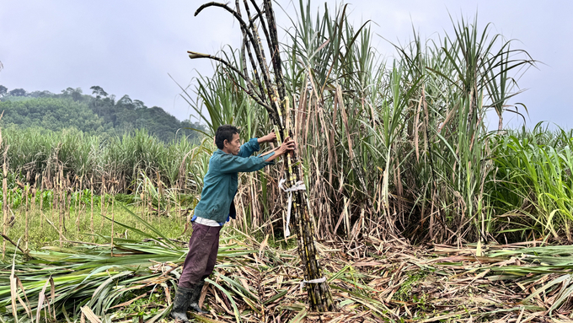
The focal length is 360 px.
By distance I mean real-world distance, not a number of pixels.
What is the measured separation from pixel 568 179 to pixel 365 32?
237 cm

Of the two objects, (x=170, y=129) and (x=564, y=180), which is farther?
(x=170, y=129)

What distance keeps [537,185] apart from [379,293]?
5.93 feet

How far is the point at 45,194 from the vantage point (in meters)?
6.60

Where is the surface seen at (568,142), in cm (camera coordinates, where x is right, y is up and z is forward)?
(269, 18, 346)

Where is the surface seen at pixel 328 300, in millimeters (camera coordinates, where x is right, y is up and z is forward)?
(233, -777, 2025)

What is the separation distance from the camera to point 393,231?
10.3 feet

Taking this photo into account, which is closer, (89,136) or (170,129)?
(89,136)

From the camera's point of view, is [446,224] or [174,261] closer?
[174,261]

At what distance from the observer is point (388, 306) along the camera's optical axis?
7.26 ft

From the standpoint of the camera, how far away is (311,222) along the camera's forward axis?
1.97 m

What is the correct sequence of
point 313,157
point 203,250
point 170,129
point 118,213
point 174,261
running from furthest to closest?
point 170,129 → point 118,213 → point 313,157 → point 174,261 → point 203,250

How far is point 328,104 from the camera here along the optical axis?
3.50 metres

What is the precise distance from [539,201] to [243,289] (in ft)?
8.42

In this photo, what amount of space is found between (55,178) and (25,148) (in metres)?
5.82

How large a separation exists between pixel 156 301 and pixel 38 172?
27.8 feet

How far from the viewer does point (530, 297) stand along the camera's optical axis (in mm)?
2051

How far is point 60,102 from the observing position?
1264 inches

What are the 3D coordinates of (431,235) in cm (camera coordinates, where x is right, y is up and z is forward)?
(130, -67, 325)

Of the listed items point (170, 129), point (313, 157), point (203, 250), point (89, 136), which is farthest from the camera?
point (170, 129)

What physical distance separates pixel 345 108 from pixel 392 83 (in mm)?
512

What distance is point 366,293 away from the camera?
7.55 ft

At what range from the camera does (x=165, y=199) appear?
19.3 ft
